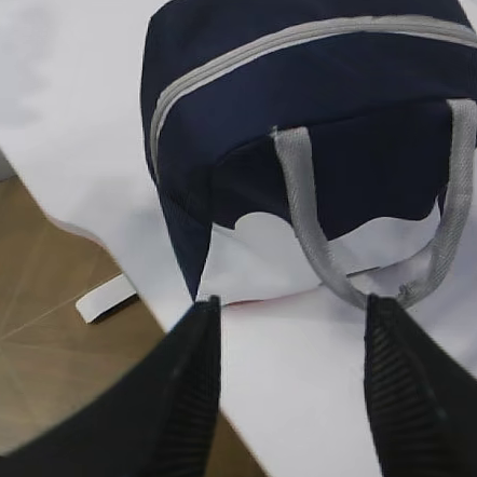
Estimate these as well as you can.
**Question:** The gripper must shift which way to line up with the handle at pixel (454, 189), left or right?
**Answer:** right

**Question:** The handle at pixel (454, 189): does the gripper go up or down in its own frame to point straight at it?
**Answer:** down

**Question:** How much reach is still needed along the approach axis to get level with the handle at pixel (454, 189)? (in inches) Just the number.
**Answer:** 7.6

